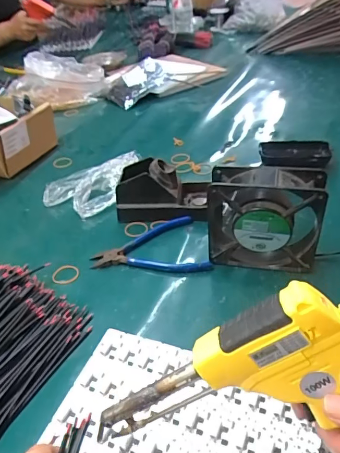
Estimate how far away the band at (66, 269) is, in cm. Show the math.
Edges: (52, 274), (79, 274)
True span across the line of sight ~ 3.5 cm
Span in the image = 79 - 52 = 27 px
Focal length ~ 400 px
Depth = focal length * true span / span in the image = 400 * 3.5 / 27 = 51.9 cm
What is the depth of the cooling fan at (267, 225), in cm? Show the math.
Edges: (207, 217), (324, 217)
True span across the line of sight ~ 13.3 cm
Span in the image = 324 - 207 = 117 px
Depth = focal length * true span / span in the image = 400 * 13.3 / 117 = 45.5 cm
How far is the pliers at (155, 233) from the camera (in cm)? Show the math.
Edges: (90, 259), (212, 266)
True span across the line of sight ~ 15.8 cm
Span in the image = sqrt((212 - 90)**2 + (266 - 259)**2) = 122 px
Depth = focal length * true span / span in the image = 400 * 15.8 / 122 = 51.8 cm
